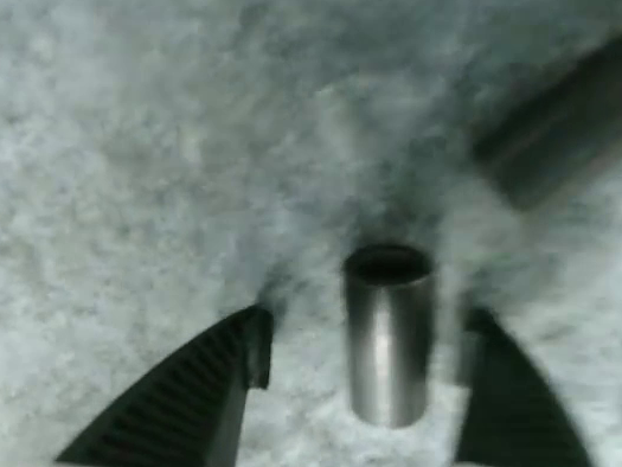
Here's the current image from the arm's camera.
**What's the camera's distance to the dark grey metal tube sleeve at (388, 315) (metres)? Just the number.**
0.108

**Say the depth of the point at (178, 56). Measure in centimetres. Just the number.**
9.6

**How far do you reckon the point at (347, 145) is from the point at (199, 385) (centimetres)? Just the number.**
5.2

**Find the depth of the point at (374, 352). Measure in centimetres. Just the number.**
11.3

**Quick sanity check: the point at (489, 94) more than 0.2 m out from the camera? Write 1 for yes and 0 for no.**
0

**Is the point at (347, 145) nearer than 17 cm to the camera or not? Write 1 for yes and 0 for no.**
1

